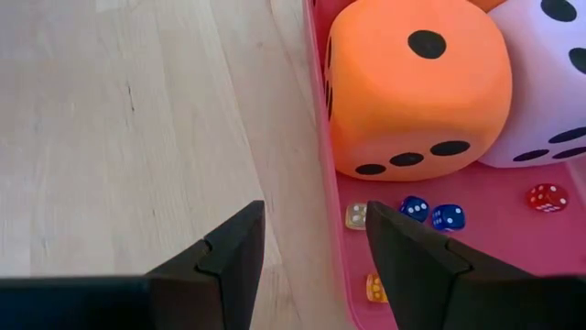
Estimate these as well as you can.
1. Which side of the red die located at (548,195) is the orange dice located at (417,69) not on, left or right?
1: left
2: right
2
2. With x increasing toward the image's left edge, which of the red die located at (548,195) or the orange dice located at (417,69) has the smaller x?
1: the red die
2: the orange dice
1
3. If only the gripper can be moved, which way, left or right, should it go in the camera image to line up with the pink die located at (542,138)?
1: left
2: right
2
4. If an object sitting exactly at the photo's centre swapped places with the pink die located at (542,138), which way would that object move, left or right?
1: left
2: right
2
